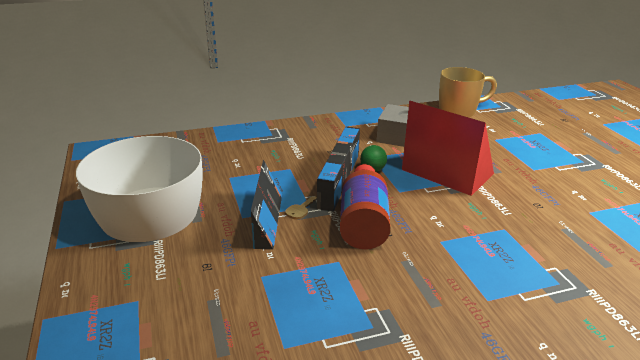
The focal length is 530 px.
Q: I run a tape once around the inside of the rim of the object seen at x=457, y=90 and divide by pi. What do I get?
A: 7 centimetres
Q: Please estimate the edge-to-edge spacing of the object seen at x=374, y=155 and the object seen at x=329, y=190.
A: 1 centimetre
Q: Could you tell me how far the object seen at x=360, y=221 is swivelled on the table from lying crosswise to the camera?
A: 86°
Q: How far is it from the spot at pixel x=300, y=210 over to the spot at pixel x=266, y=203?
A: 6 centimetres
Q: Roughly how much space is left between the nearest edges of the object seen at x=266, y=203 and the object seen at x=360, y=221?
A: 8 centimetres
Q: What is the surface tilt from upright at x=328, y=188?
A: 0°
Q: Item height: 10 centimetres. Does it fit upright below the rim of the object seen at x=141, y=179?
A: no
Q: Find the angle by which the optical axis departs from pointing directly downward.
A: 59°
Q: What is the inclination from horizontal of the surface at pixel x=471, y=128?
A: 90°
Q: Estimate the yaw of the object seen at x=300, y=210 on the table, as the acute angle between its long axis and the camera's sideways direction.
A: 55°
